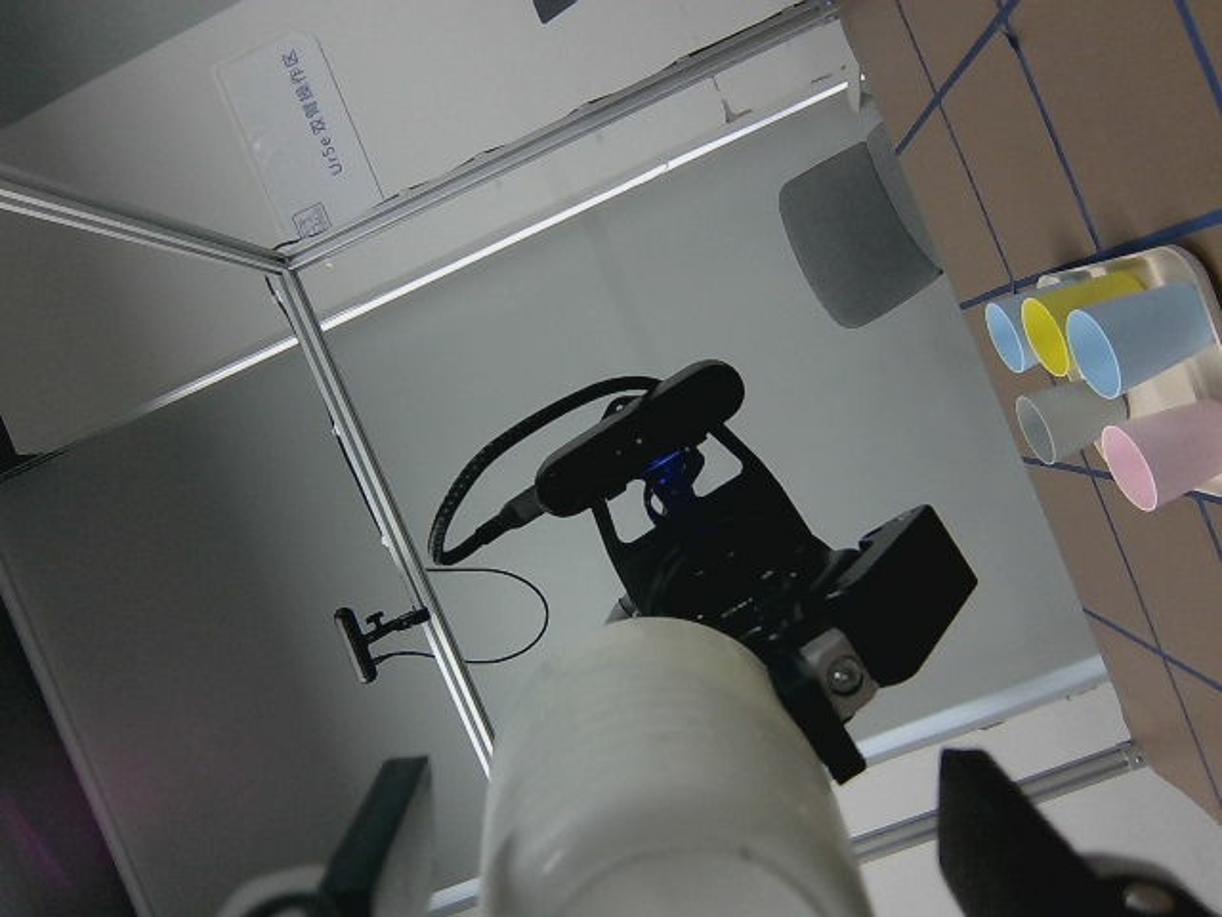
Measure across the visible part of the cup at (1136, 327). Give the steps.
True size ≈ 6.3 cm
Edge pixels: (1124, 297), (1156, 373)
Size in pixels = √((1156 - 1124)² + (373 - 297)²) = 82 px
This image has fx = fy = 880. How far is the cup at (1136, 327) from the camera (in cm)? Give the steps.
Distance = focal length · true size / size in pixels = 880 · 6.3 / 82 = 67.6 cm
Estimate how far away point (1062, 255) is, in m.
0.89
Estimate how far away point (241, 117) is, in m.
2.49
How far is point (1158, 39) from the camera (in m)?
0.60
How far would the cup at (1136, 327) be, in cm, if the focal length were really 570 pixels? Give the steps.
Distance = focal length · true size / size in pixels = 570 · 6.3 / 82 = 43.8 cm
